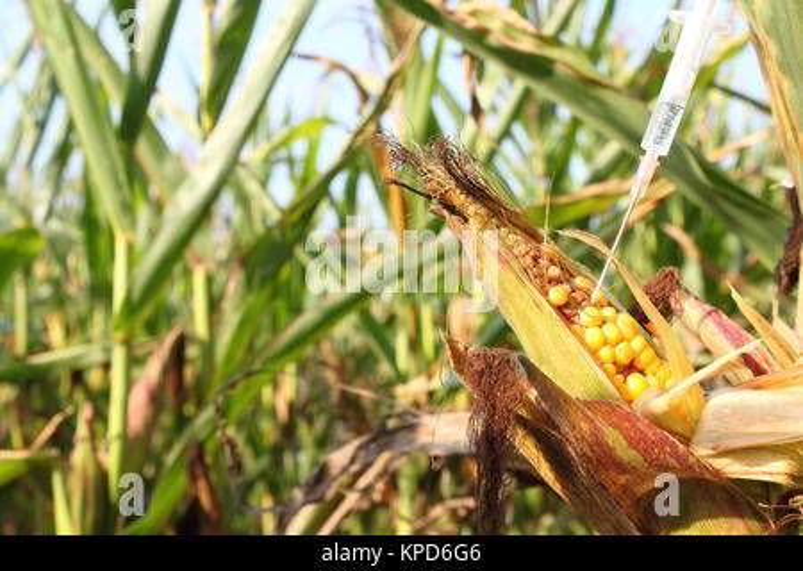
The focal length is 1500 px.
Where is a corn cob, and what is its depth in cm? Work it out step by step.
Location: (539, 268)
Edge pixels: (382, 140), (668, 386)
Size in pixels = sqrt((668 - 382)^2 + (386 - 140)^2) = 377 px
Real size ≈ 19.4 cm
Depth = focal length * real size / size in pixels = 1500 * 19.4 / 377 = 77.2 cm
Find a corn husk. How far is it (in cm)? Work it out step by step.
Location: (609, 455)
Edge pixels: (452, 363), (769, 530)
Size in pixels = sqrt((769 - 452)^2 + (530 - 363)^2) = 358 px
Real size ≈ 17.6 cm
Depth = focal length * real size / size in pixels = 1500 * 17.6 / 358 = 73.7 cm
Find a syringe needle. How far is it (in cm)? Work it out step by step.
Location: (632, 202)
Edge pixels: (593, 298), (652, 154)
Size in pixels = sqrt((652 - 593)^2 + (298 - 154)^2) = 156 px
Real size ≈ 7.8 cm
Depth = focal length * real size / size in pixels = 1500 * 7.8 / 156 = 75.0 cm
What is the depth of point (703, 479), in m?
0.734
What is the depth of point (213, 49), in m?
1.153
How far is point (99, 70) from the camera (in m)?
1.157
